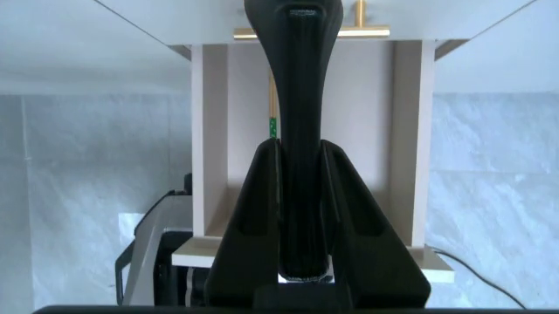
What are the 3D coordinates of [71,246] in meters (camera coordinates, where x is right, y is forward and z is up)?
(-0.803, 1.105, -0.352)

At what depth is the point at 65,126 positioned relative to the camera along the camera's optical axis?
1099 mm

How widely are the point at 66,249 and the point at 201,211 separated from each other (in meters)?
1.00

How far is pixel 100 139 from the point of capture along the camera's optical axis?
3.604ft

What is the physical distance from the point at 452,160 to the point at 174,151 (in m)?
0.98

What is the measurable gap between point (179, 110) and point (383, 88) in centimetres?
76.6

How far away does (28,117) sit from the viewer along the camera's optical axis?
1084mm

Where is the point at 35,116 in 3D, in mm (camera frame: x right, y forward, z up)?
(-931, 1091, 152)

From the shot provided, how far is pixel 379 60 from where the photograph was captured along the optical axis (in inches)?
22.28

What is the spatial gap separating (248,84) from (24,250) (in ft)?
3.79

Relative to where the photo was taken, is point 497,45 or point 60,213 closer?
point 497,45

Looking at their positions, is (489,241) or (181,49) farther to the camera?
(489,241)

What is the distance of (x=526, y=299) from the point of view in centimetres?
99.1

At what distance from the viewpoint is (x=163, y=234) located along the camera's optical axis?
2.515 feet

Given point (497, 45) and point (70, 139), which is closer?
point (497, 45)

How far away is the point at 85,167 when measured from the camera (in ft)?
3.60

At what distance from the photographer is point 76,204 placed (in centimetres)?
109.3

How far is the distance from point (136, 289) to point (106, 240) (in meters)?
0.45

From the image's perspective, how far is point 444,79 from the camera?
705mm

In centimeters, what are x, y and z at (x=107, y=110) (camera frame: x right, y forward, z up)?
(-65.1, 109.0, 17.5)

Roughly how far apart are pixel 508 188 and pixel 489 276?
0.32 m
